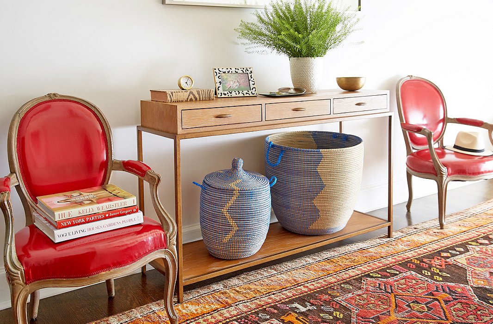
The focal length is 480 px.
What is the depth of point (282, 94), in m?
2.486
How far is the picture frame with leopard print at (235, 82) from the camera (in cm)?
249.4
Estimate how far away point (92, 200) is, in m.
1.835
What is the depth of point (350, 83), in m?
2.766
